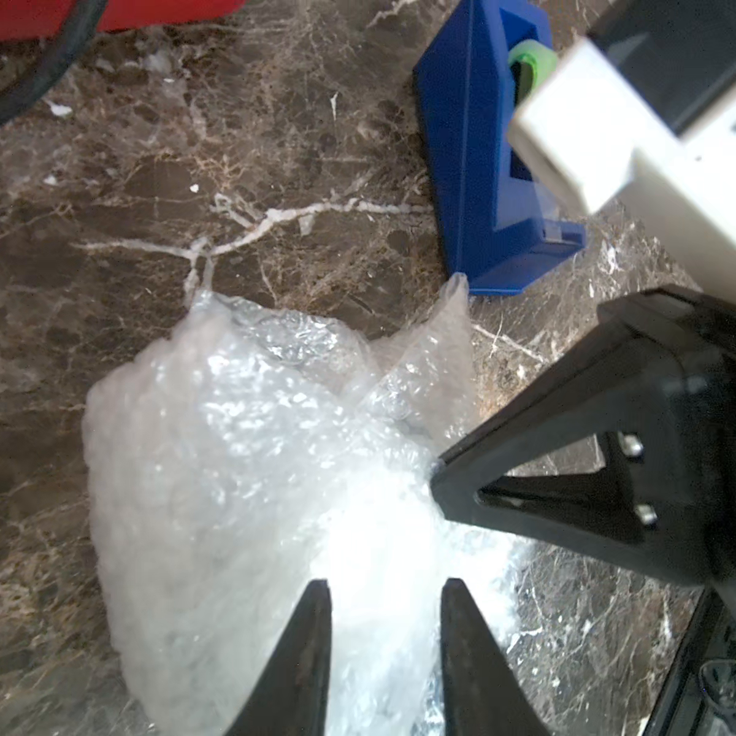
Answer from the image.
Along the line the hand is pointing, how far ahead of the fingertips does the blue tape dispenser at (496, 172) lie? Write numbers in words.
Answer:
nineteen centimetres
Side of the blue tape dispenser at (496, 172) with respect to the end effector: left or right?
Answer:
right
